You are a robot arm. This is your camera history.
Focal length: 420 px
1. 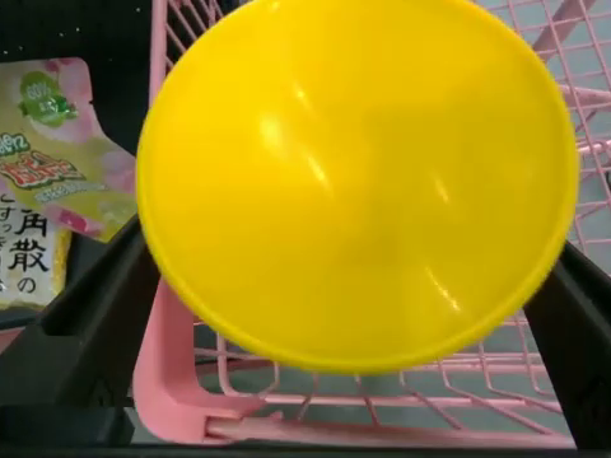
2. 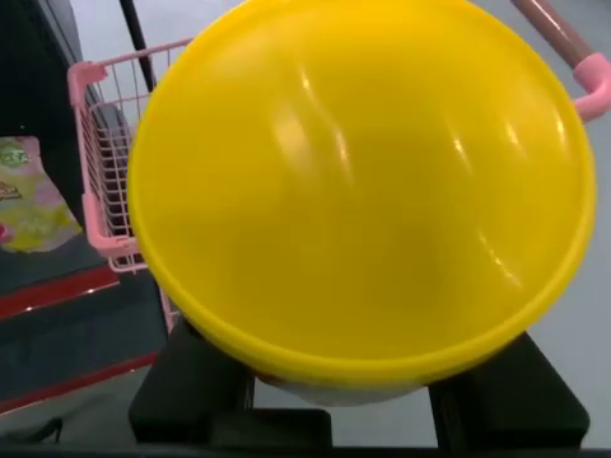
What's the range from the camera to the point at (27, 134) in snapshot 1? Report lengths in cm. 27.6 centimeters
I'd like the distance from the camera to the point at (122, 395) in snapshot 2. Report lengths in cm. 102.7 centimeters
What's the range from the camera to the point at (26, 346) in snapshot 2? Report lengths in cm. 96.9 centimeters
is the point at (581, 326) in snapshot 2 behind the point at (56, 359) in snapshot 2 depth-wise yes
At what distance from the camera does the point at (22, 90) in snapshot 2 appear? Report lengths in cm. 67.2 centimeters
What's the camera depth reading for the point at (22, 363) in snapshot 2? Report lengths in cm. 95.5 centimeters
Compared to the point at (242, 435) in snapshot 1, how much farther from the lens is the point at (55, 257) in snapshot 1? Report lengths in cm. 28.2 centimeters
